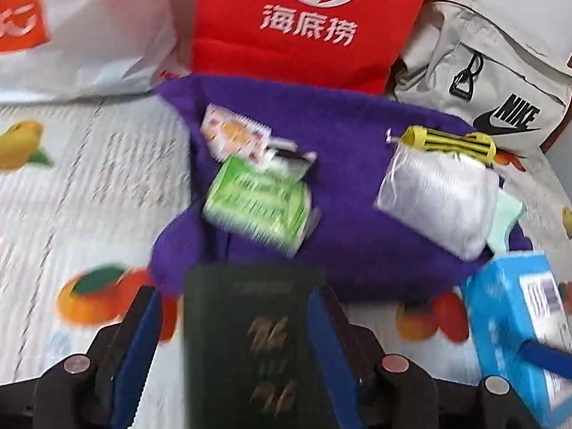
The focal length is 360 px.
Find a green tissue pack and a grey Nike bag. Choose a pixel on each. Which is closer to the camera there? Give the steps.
Green tissue pack: pixel (259, 201), depth ~ 25.0 cm
Grey Nike bag: pixel (487, 83), depth ~ 34.9 cm
Depths: 25.0 < 34.9
Answer: green tissue pack
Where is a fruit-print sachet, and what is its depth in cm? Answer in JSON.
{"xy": [235, 136], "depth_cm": 31.3}
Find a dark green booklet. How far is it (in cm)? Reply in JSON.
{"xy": [263, 382], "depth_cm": 15.2}
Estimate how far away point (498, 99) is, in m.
0.356
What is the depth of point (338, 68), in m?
0.361
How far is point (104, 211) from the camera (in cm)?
26.2
